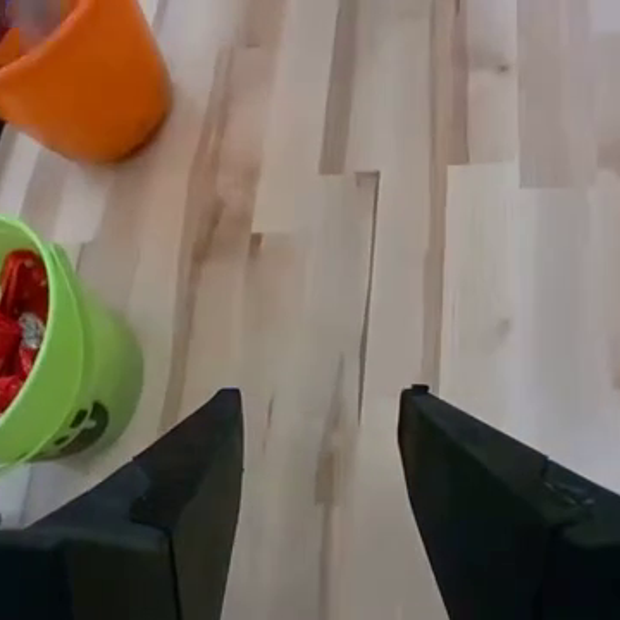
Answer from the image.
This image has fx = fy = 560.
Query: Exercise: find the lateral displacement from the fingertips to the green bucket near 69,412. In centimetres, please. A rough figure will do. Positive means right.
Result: -12
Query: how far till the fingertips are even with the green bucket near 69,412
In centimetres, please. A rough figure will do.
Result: 16
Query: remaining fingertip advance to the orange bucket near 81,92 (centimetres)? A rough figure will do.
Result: 30
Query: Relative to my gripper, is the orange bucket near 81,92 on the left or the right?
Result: left
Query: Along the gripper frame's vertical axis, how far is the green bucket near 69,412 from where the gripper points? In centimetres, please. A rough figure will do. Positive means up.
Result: -9
